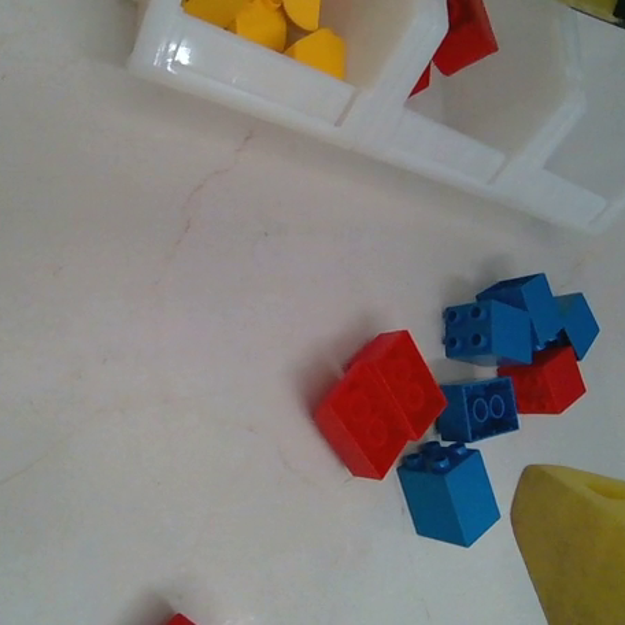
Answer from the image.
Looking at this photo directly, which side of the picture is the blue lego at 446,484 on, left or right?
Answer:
right
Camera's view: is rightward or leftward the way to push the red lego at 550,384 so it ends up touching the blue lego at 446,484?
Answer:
leftward
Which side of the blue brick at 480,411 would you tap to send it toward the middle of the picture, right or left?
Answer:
right
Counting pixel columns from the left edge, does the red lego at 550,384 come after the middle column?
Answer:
yes
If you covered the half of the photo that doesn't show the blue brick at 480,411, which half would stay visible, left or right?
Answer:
right
